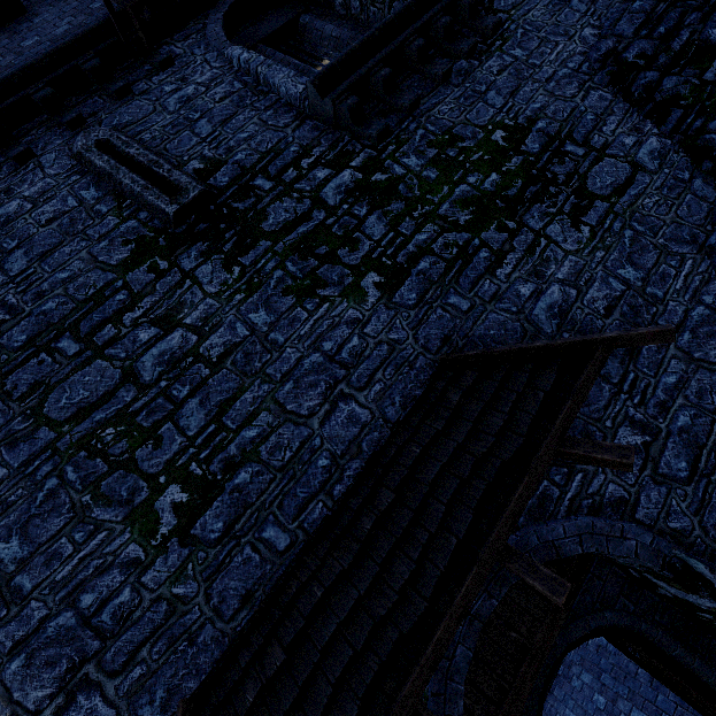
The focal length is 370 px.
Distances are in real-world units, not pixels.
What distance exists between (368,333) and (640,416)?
327 cm

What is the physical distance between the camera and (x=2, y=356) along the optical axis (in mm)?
4612

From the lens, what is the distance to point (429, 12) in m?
6.54

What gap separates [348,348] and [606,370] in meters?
3.11

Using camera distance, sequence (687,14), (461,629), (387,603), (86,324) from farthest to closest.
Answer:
(687,14), (86,324), (461,629), (387,603)

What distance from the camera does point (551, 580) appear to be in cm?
274

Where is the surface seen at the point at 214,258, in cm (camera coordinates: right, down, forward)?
(-202, -141, 515)

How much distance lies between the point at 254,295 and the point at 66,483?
2.99 metres

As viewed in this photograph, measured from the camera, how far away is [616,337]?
358 cm

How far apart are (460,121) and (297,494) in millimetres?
6323

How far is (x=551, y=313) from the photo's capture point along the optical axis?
15.5ft

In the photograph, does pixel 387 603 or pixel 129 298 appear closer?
pixel 387 603

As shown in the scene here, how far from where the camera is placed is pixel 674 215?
5317 mm

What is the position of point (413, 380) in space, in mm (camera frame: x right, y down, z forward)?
(659, 274, 4420)

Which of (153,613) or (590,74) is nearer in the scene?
(153,613)

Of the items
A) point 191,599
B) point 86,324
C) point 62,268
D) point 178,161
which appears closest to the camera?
point 191,599

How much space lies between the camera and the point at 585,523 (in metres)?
3.69

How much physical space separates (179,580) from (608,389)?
5.11 meters

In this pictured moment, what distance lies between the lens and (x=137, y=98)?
6.50m

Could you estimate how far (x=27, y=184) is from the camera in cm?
574

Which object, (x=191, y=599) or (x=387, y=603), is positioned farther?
(x=191, y=599)

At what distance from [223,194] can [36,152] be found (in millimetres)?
3401

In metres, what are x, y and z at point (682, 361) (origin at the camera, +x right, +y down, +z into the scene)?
(3.91, 0.04, 4.47)
